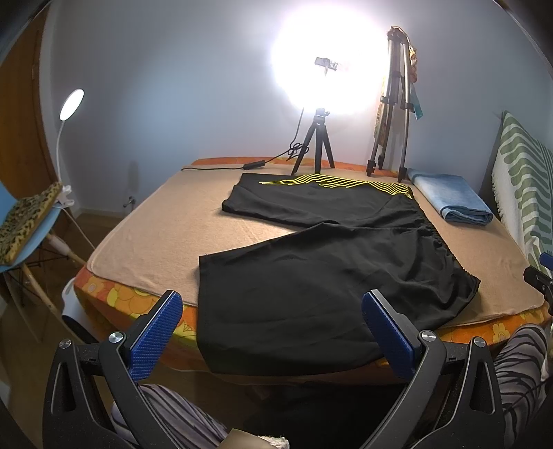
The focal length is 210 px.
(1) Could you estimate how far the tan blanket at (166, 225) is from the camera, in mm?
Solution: About 413 mm from the camera.
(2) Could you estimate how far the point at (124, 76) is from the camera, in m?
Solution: Its depth is about 0.585 m.
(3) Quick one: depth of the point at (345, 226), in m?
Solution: Somewhere near 0.363 m.
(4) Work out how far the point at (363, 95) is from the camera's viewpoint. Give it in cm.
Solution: It's roughly 52.9 cm from the lens.
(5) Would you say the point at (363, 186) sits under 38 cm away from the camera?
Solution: no
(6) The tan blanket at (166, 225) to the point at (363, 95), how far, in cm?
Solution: I'd say 67.9 cm.
